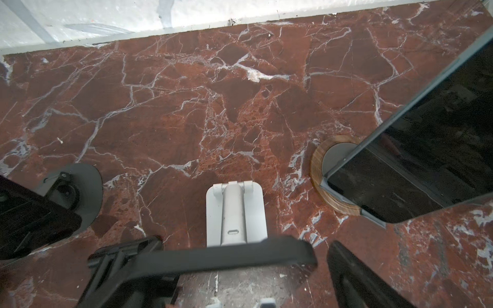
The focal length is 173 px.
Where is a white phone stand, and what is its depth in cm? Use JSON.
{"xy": [236, 213], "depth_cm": 15.6}
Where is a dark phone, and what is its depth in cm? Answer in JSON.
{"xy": [214, 256], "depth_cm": 6.0}
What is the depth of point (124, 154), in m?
0.225
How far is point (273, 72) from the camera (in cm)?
26.4
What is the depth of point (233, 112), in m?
0.244
